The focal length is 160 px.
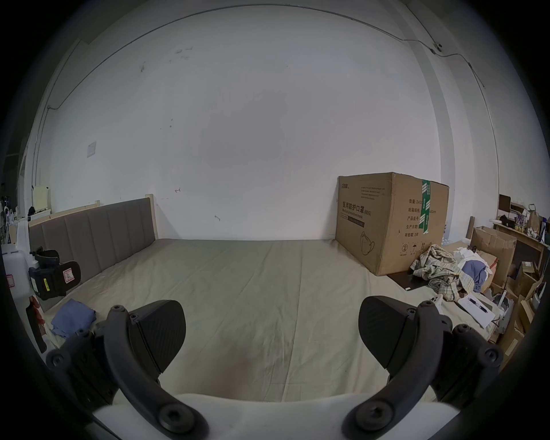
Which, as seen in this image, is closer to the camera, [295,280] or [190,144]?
[295,280]

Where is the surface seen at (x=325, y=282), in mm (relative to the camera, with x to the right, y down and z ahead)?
(216, 266, 644)

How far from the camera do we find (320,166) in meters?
1.13

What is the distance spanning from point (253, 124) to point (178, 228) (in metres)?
1.00

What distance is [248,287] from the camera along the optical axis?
2.023ft

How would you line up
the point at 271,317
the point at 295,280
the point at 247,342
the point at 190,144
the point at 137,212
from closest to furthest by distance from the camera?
the point at 247,342, the point at 271,317, the point at 295,280, the point at 137,212, the point at 190,144

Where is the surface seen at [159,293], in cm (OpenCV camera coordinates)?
(-46.0, 29.0, 50.0)

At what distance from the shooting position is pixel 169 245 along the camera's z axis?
3.323 ft

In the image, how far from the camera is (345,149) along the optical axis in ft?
3.59

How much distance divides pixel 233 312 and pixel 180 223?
980 mm

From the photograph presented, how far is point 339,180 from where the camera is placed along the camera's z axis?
3.781 feet

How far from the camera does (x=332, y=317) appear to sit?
1.455ft

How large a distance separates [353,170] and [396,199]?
2.059 ft

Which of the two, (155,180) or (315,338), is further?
(155,180)

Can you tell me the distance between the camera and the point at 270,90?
97.6 centimetres

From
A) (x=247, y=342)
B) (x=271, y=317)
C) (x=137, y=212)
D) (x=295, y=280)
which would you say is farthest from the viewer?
(x=137, y=212)

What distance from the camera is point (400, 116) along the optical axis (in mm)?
998

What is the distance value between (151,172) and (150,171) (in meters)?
0.02

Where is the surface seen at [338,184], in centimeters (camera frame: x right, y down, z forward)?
(48.2, -27.0, 116.2)

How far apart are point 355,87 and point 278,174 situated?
104.2cm

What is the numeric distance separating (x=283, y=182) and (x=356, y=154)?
619 millimetres

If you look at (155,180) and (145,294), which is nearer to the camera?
(145,294)

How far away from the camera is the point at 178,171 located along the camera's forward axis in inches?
42.74
